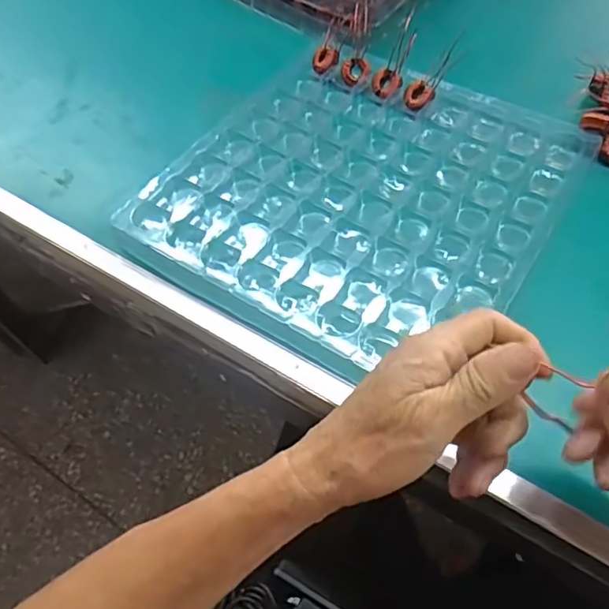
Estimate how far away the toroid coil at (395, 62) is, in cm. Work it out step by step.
Edges: (413, 14), (371, 89)
Physical size ≈ 8.1 cm
Apparent size = √((413 - 371)² + (89 - 14)²) = 86 px
Focal length ≈ 560 px
Depth = focal length · physical size / apparent size = 560 · 8.1 / 86 = 52.7 cm
